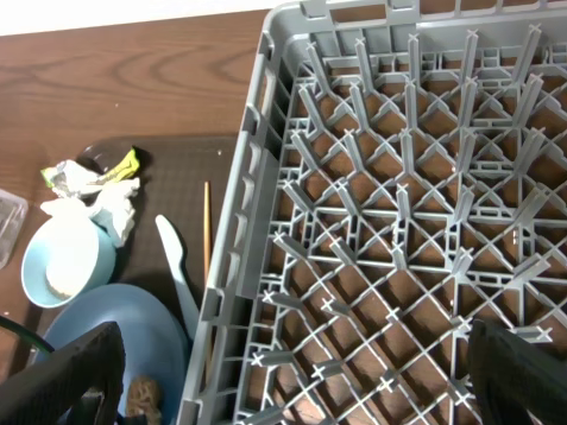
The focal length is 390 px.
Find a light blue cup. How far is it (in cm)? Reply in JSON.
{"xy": [70, 241], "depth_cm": 51.6}
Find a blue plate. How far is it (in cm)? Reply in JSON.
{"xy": [120, 303], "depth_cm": 44.4}
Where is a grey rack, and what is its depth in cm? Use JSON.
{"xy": [501, 184], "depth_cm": 38.0}
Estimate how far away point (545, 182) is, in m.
0.38
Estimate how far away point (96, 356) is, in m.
0.08
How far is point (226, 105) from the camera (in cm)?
53.7
